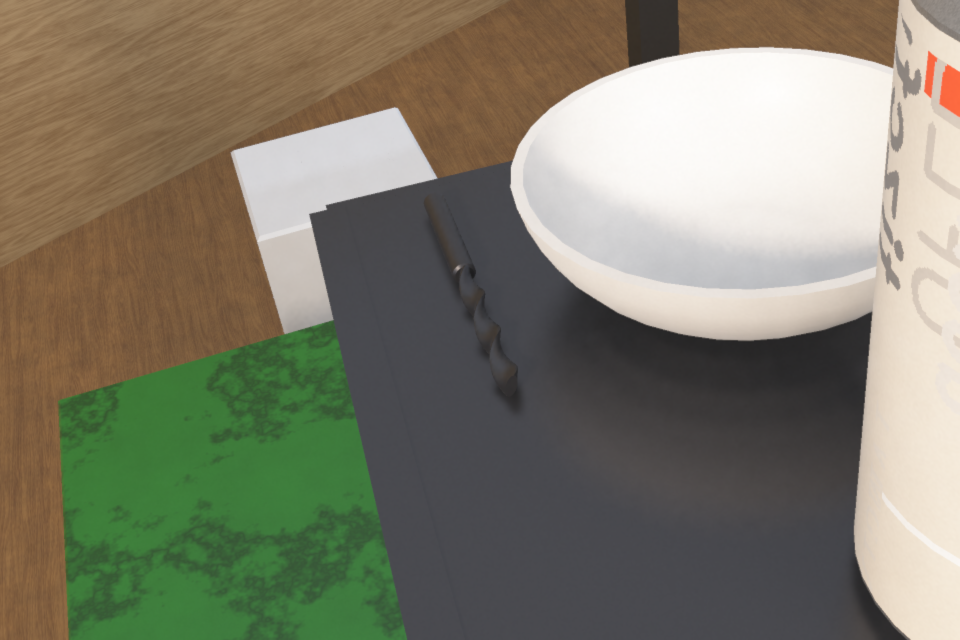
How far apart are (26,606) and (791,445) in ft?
5.759

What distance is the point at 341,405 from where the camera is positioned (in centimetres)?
76.5

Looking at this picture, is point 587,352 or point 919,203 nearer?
point 919,203

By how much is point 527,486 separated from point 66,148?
2474 millimetres

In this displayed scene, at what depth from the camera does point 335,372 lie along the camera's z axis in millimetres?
791

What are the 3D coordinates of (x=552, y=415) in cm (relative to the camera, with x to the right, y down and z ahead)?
(1.6, 2.2, 27.8)

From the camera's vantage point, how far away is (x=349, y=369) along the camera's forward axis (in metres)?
0.300

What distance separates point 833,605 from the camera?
228 mm

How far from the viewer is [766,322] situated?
0.257m

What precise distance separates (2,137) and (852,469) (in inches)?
96.42

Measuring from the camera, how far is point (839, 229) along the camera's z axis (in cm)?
31.2

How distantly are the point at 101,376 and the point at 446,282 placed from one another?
2.010 meters

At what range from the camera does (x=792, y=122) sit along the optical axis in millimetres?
332

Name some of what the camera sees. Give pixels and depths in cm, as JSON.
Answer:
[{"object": "bowl", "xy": [716, 190], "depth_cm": 33.3}]

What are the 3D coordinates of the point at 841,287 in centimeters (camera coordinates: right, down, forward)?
(7.4, -0.7, 24.9)

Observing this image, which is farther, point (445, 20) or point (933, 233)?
point (445, 20)

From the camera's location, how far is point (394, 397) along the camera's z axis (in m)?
0.289

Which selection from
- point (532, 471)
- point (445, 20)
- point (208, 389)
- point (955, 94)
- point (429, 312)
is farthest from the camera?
point (445, 20)
